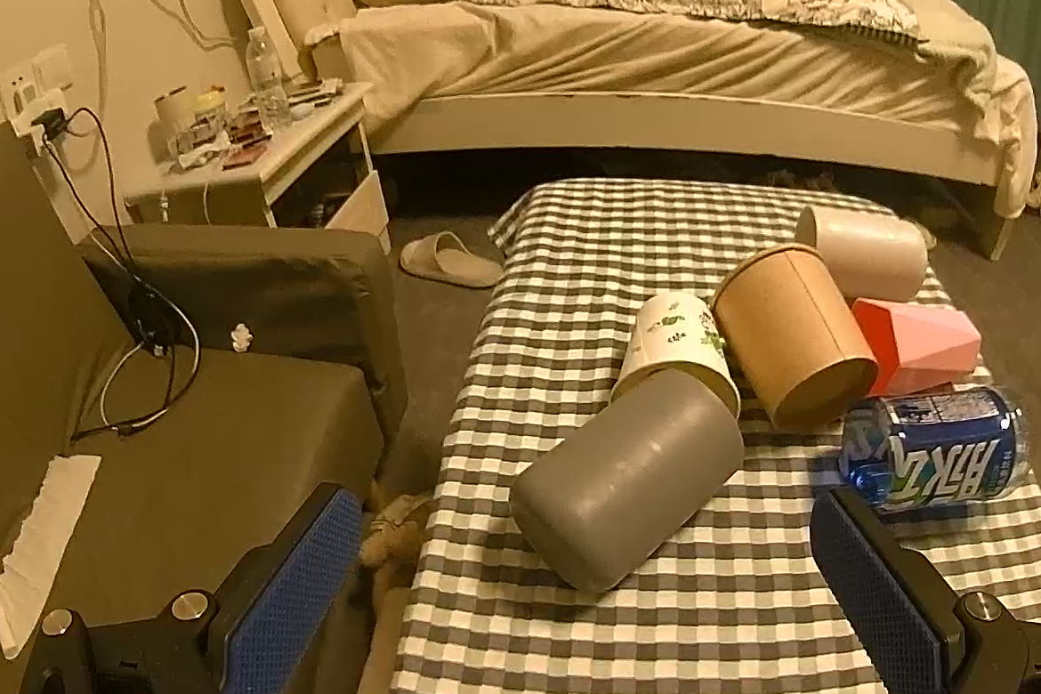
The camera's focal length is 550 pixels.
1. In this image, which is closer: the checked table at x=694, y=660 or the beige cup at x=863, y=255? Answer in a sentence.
When the checked table at x=694, y=660 and the beige cup at x=863, y=255 are compared by distance to the camera, the closer is the checked table.
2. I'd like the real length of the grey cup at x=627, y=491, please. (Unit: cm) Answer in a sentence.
The maximum extent of the grey cup at x=627, y=491 is roughly 11 cm.
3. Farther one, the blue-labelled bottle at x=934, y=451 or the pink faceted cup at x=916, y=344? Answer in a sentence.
Of the two, the blue-labelled bottle at x=934, y=451 and the pink faceted cup at x=916, y=344, the farther is the pink faceted cup.
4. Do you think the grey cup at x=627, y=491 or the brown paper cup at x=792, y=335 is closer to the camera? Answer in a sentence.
For the grey cup at x=627, y=491 versus the brown paper cup at x=792, y=335, closer to the camera is the grey cup.
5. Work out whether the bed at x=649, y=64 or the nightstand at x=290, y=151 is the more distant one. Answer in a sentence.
Out of the bed at x=649, y=64 and the nightstand at x=290, y=151, the one further from the camera is the bed.
